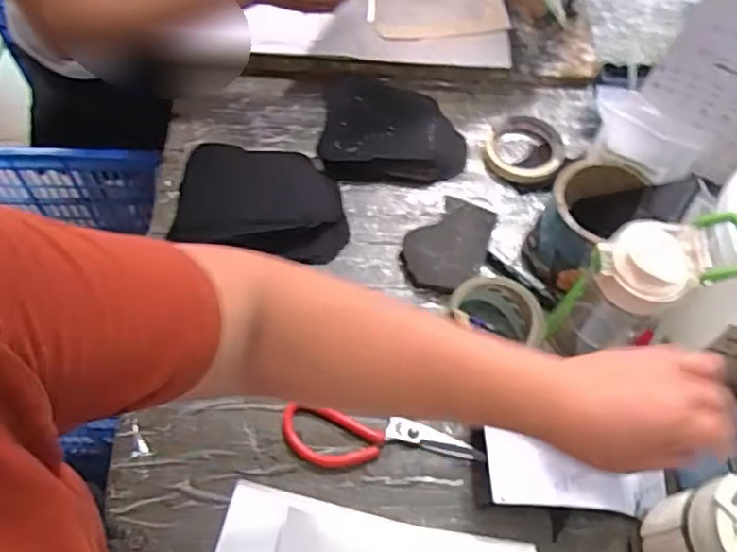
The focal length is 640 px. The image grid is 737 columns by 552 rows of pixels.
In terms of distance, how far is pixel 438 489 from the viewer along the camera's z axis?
0.595m

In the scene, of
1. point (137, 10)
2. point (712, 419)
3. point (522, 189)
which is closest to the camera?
point (712, 419)

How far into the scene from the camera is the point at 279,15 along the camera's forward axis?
30.98 inches

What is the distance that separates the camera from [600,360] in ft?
1.413

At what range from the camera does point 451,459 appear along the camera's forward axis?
605 mm

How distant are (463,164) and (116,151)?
52.9 cm

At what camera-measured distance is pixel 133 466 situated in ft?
1.914

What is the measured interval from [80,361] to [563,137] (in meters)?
0.680

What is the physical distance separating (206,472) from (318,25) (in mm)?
544

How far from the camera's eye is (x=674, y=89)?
640 mm

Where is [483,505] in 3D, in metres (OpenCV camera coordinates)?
(0.105, 0.209, 0.584)

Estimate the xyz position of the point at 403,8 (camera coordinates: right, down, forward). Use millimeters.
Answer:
(47, -353, 846)

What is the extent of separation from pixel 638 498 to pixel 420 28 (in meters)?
0.615

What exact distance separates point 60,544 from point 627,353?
0.354 meters

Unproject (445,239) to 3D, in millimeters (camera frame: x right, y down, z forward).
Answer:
(84, -40, 696)

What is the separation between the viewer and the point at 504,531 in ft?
1.873

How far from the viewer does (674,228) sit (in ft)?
1.609

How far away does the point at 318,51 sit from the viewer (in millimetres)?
806

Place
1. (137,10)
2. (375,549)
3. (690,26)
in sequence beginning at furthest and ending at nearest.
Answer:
(137,10) → (690,26) → (375,549)

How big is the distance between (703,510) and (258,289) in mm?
356

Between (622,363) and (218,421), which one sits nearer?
(622,363)

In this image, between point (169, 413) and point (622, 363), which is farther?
point (169, 413)

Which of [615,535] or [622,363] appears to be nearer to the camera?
[622,363]
